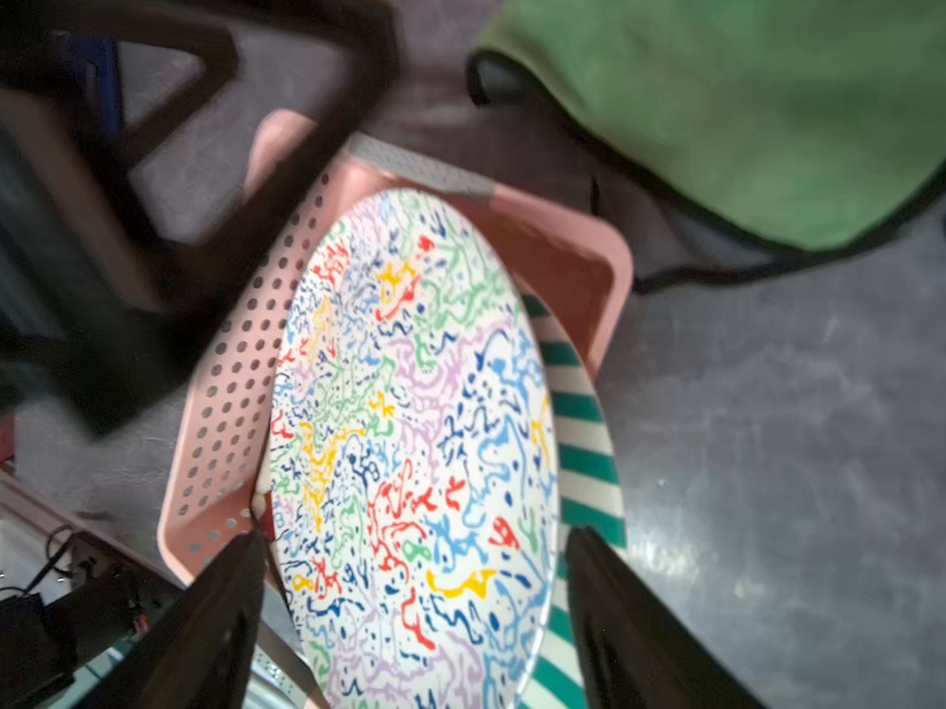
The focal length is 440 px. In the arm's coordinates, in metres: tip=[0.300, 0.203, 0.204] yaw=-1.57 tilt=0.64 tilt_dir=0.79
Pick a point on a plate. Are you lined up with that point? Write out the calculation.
Plate: pixel (413, 447)
Going straight down, the gripper lands at: (506, 453)
Offset right in the image ≈ -0.052 m
Offset up in the image ≈ -0.014 m
Image right, in the arm's axes = (cos(yaw), sin(yaw)) = (cos(-1.57), sin(-1.57)) = (0.001, -1.000)
Image up, in the arm's axes = (-sin(yaw), cos(yaw)) = (1.000, 0.001)
Move = offset right · image right + offset up · image up = -0.052 · (0.001, -1.000) + (-0.014) · (1.000, 0.001) = (-0.014, 0.052) m
Target = tip + move = (0.300, 0.203) + (-0.014, 0.052) = (0.286, 0.255) m
Distance to move = √((-0.014)² + 0.052²) = 0.054 m
Lined up (within 0.02 m)? 0.054 ≥ 0.02, so no
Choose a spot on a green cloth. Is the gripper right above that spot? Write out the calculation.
Green cloth: pixel (786, 61)
Going straight down, the gripper lands at: (506, 453)
Offset right in the image ≈ 0.095 m
Offset up in the image ≈ 0.149 m
Image right, in the arm's axes = (cos(yaw), sin(yaw)) = (cos(-1.57), sin(-1.57)) = (0.001, -1.000)
Image up, in the arm's axes = (-sin(yaw), cos(yaw)) = (1.000, 0.001)
Move = offset right · image right + offset up · image up = 0.095 · (0.001, -1.000) + 0.149 · (1.000, 0.001) = (0.149, -0.095) m
Target = tip + move = (0.300, 0.203) + (0.149, -0.095) = (0.449, 0.108) m
Distance to move = √(0.149² + (-0.095)²) = 0.177 m
Lined up (within 0.02 m)? 0.177 ≥ 0.02, so no
